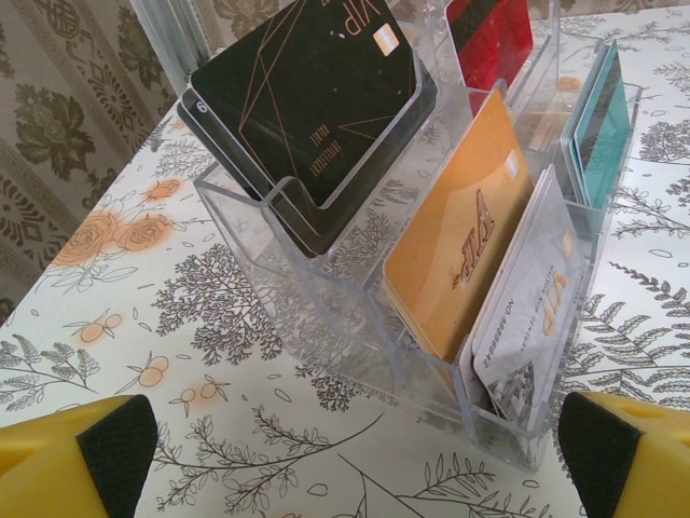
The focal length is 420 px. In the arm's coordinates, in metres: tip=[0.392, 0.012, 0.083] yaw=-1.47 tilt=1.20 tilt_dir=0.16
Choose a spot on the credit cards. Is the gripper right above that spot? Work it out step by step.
Credit cards: at (464, 248)
Going straight down, the gripper lands at: (384, 492)
Error right in the picture ≈ 0.033 m
Error up in the picture ≈ 0.048 m
Picture right, in the arm's axes = (cos(yaw), sin(yaw)) = (cos(-1.47), sin(-1.47)) = (0.101, -0.995)
Picture up, in the arm's axes = (-sin(yaw), cos(yaw)) = (0.995, 0.101)
Move = error right · picture right + error up · picture up = 0.033 · (0.101, -0.995) + 0.048 · (0.995, 0.101) = (0.051, -0.028) m
Target = tip + move = (0.392, 0.012) + (0.051, -0.028) = (0.443, -0.016) m
Length of the move = √(0.051² + (-0.028)²) = 0.058 m
Lined up (within 0.02 m)? 0.058 ≥ 0.02, so no
